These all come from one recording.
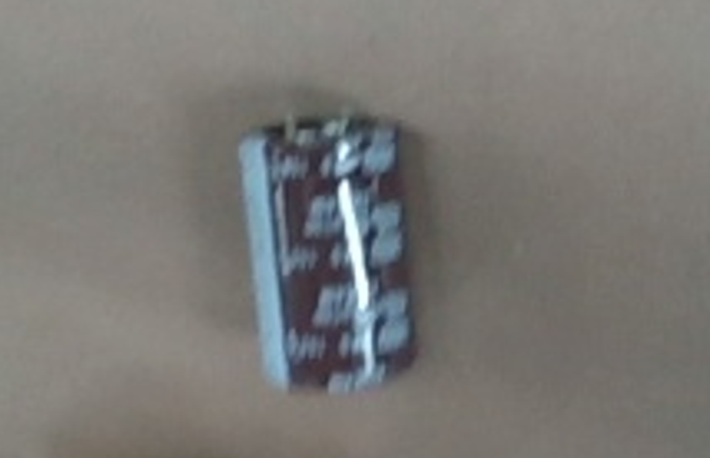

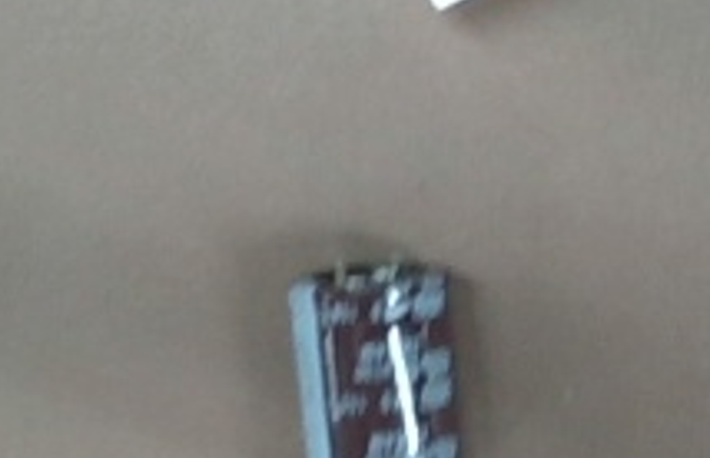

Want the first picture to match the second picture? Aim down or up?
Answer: up
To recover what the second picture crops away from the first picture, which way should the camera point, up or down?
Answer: down
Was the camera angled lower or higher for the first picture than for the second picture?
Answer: lower
